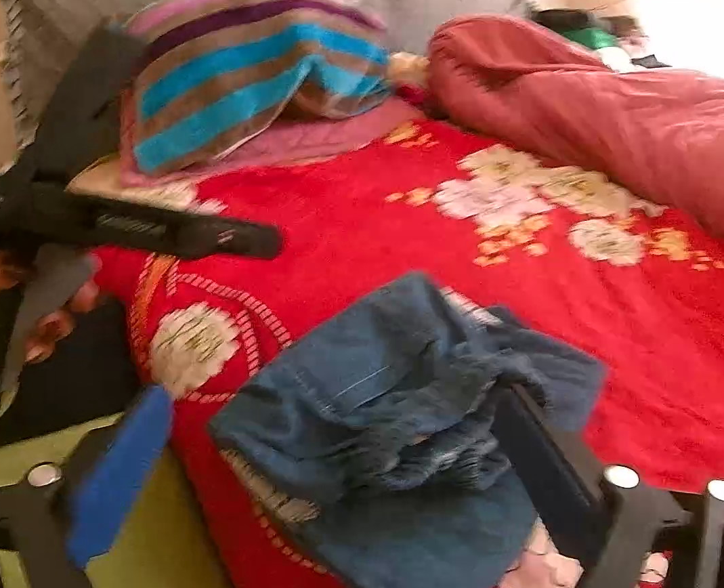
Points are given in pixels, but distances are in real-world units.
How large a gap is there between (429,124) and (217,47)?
18.16 inches

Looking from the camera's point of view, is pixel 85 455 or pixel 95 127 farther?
pixel 95 127

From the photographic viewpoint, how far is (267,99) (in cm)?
65.1

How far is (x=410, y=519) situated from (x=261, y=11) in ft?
2.69

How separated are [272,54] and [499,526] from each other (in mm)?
754

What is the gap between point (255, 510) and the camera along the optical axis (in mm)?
221

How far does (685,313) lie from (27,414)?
0.63 metres

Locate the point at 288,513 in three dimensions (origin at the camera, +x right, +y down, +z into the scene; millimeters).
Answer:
(-37, 118, 198)

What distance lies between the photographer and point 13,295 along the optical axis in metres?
0.15

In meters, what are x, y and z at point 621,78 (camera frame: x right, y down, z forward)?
(0.536, -0.423, 0.638)

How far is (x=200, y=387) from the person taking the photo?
0.29m

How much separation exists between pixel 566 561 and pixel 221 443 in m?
0.21

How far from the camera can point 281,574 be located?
0.19 metres

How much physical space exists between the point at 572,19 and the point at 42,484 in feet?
7.27

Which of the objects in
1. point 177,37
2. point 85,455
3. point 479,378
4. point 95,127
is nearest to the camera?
point 85,455

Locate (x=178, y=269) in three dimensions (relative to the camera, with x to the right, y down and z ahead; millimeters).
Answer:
(-189, -24, 401)

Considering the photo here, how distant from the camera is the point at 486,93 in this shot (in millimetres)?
821

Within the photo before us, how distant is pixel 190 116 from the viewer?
61.8cm

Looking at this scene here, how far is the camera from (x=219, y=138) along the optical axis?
0.64 meters

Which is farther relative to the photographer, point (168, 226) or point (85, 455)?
point (168, 226)

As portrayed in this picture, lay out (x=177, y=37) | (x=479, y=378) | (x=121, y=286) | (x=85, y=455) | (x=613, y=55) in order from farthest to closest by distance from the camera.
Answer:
(x=613, y=55)
(x=177, y=37)
(x=121, y=286)
(x=479, y=378)
(x=85, y=455)

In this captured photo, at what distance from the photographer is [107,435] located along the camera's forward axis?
80 millimetres

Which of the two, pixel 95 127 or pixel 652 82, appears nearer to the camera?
pixel 95 127
